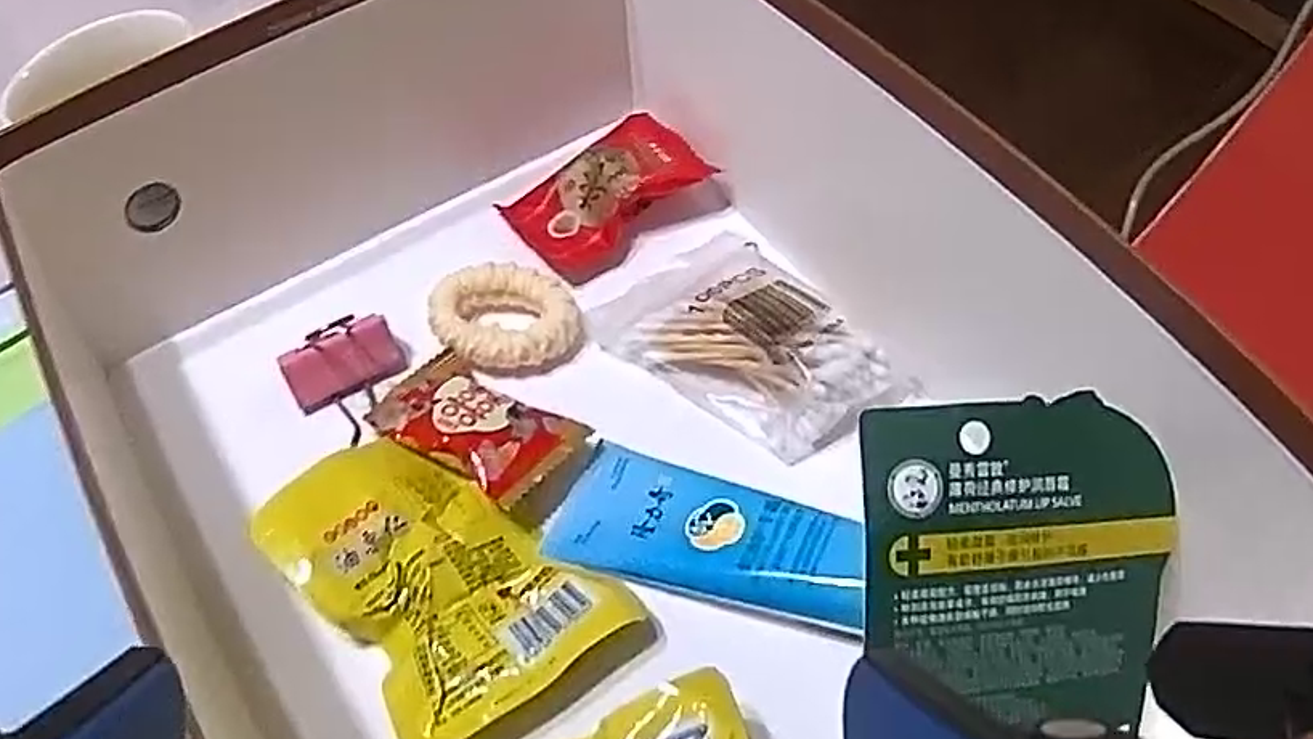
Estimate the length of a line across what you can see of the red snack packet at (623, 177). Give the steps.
True size ≈ 7.2 cm
Endpoints: (538, 254), (674, 132)
Size in the image = √((674 − 538)² + (254 − 132)²) = 183 px
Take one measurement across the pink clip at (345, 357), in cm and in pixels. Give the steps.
True size ≈ 4.1 cm
Endpoints: (287, 387), (392, 334)
Size in the image = √((392 − 287)² + (387 − 334)²) = 118 px
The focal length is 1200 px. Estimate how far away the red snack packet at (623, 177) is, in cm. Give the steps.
Distance = focal length × true size / size in the image = 1200 × 7.2 / 183 = 47.2 cm
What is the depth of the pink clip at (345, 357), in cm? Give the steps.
Distance = focal length × true size / size in the image = 1200 × 4.1 / 118 = 41.7 cm
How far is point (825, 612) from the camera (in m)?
0.327
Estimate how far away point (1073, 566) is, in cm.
28.2
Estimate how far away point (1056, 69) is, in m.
1.596
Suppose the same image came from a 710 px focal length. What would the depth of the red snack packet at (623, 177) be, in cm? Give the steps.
Distance = focal length × true size / size in the image = 710 × 7.2 / 183 = 27.9 cm
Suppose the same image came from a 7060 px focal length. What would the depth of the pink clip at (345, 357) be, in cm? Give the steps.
Distance = focal length × true size / size in the image = 7060 × 4.1 / 118 = 245.3 cm
